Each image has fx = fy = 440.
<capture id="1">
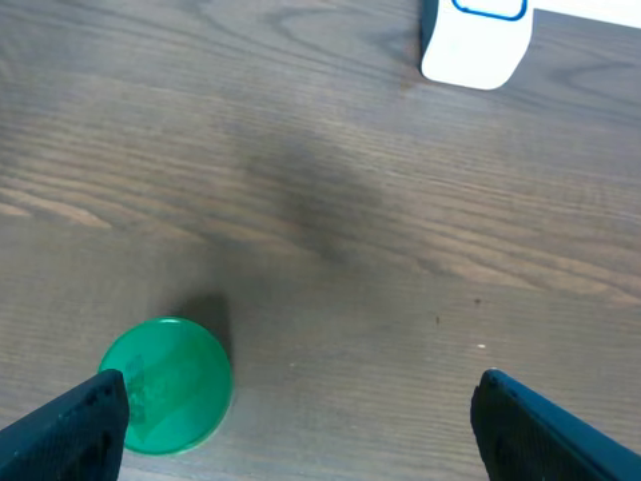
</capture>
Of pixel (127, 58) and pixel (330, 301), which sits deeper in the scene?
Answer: Pixel (127, 58)
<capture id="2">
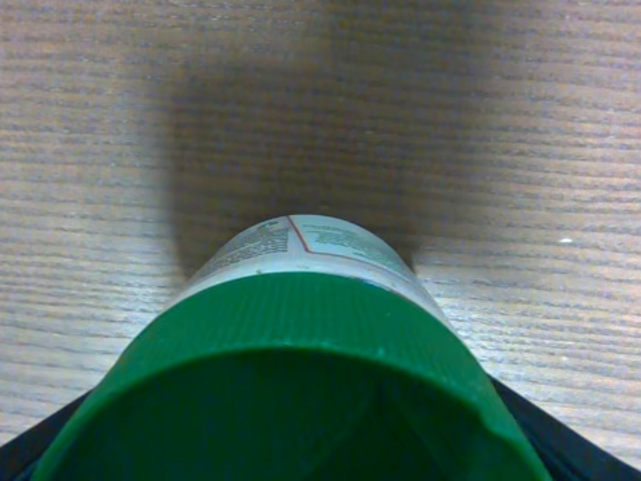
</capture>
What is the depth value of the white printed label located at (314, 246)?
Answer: 3.5 inches
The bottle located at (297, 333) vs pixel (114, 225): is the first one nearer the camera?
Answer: Yes
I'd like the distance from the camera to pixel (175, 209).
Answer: 4.8 inches
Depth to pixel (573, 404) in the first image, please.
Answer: 12.9 inches
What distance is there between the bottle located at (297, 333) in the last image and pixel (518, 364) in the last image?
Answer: 4.1 inches
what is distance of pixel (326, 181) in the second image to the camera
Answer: 4.8 inches
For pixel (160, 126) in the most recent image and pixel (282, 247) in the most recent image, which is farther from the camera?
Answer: Pixel (160, 126) in the most recent image
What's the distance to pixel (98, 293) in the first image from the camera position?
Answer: 11.6 inches
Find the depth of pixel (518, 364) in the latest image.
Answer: 5.3 inches
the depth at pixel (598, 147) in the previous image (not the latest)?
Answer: 17.3 inches
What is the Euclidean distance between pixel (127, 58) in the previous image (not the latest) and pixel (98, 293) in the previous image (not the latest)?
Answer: 8.6 inches
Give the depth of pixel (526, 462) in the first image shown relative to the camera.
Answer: 3.1 inches
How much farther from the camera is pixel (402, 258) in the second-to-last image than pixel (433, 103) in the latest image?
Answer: 9.1 inches
